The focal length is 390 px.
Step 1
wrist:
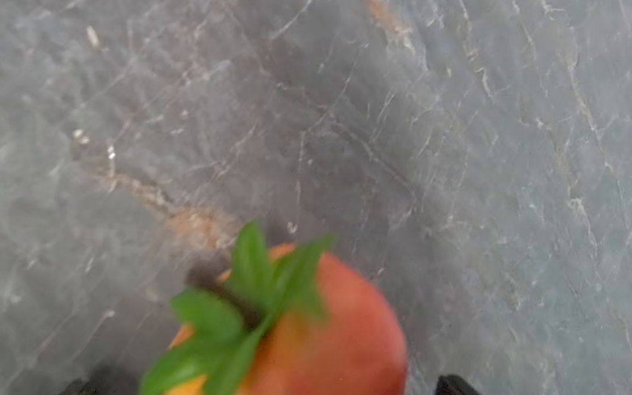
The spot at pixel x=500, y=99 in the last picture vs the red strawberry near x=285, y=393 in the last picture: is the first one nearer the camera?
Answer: Nope
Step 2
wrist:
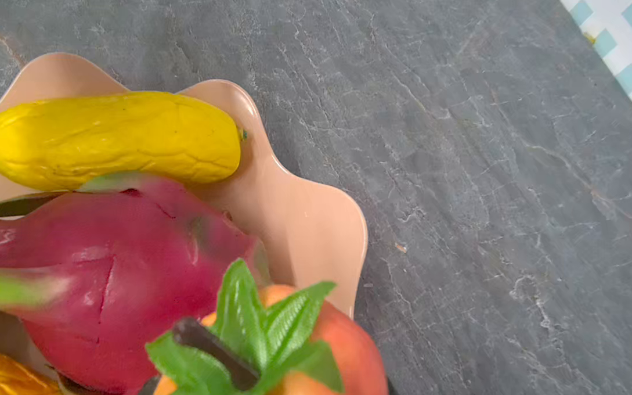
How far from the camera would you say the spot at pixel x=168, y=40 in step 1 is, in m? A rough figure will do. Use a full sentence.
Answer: From the look of it, the spot at pixel x=168, y=40 in step 1 is 0.10 meters from the camera.
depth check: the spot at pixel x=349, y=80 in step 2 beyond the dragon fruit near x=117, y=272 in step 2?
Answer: Yep
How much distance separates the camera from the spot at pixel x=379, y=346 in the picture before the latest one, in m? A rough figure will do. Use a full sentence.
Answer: Along the camera's viewing axis, the spot at pixel x=379, y=346 in the picture before the latest one is 0.09 meters out.
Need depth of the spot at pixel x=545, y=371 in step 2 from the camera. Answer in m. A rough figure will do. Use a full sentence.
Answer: Relative to the camera, the spot at pixel x=545, y=371 in step 2 sits at a depth of 0.28 meters.
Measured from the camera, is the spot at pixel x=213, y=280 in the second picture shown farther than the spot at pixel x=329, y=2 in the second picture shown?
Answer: Nope
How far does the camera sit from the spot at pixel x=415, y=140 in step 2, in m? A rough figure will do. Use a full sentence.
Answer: The scene depth at the spot at pixel x=415, y=140 in step 2 is 0.35 meters.
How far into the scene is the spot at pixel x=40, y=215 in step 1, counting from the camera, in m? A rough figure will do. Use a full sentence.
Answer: The scene depth at the spot at pixel x=40, y=215 in step 1 is 0.09 meters.
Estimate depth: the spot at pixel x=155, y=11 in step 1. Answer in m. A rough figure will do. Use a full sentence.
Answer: From where the picture was taken, the spot at pixel x=155, y=11 in step 1 is about 0.10 meters away.
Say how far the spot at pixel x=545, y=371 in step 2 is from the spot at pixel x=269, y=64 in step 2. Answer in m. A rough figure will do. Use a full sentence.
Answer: The real-world distance between the spot at pixel x=545, y=371 in step 2 and the spot at pixel x=269, y=64 in step 2 is approximately 0.29 meters.
